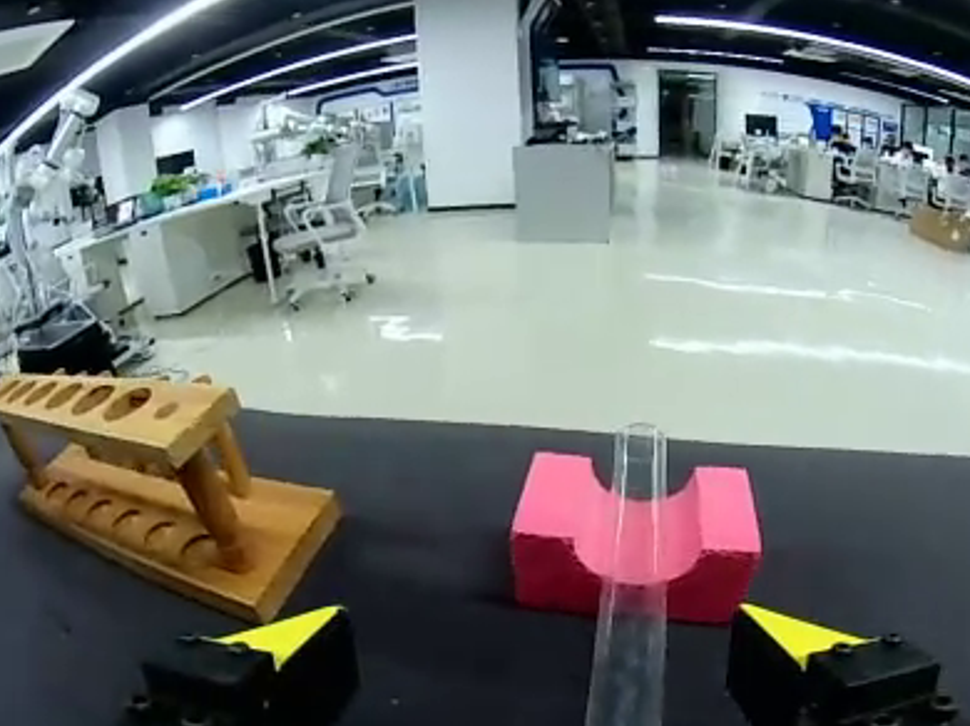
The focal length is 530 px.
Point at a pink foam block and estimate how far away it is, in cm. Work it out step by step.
Pixel: (707, 553)
Edges: (513, 528), (759, 549)
Apparent span = √((759 - 513)² + (549 - 528)²) = 247 px
Physical span ≈ 7.7 cm
Depth = focal length × physical span / apparent span = 530 × 7.7 / 247 = 16.5 cm
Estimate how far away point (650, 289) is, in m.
2.86
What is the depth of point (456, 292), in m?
2.88
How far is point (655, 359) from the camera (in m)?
2.15
